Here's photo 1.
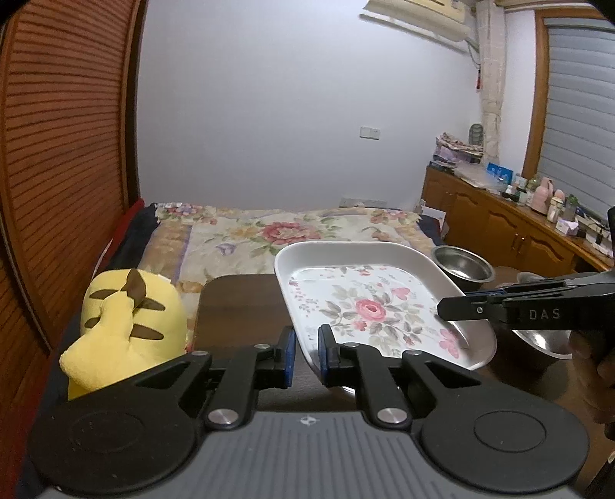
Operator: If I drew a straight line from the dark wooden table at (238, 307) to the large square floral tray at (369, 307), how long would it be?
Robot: 22.6 centimeters
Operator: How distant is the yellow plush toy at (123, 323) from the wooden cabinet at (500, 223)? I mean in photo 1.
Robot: 190.0 centimeters
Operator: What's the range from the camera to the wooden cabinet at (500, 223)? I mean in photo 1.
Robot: 150.2 centimeters
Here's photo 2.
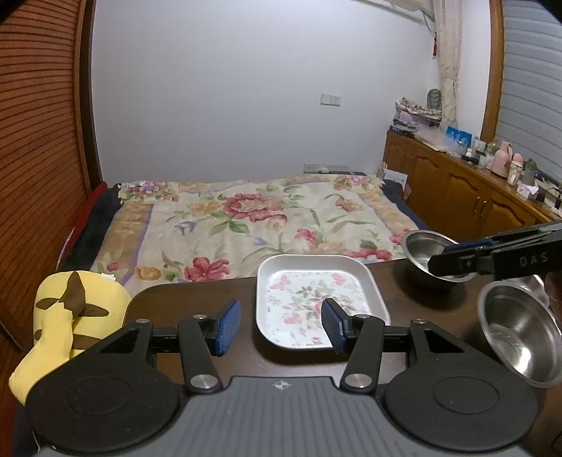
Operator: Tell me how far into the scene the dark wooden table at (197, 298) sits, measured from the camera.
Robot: 30.9 centimeters
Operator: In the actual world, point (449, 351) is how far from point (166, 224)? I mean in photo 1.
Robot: 121.8 centimeters
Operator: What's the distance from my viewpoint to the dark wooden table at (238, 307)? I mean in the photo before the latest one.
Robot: 37.8 centimeters
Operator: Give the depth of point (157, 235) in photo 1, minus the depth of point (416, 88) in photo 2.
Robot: -83.6 centimeters
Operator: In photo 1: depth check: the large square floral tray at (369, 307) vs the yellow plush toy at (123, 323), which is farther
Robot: The yellow plush toy
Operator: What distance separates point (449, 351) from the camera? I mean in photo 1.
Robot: 18.1 centimeters
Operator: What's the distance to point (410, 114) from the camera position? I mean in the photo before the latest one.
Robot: 201.4 centimeters
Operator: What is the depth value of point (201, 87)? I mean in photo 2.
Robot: 159.7 centimeters
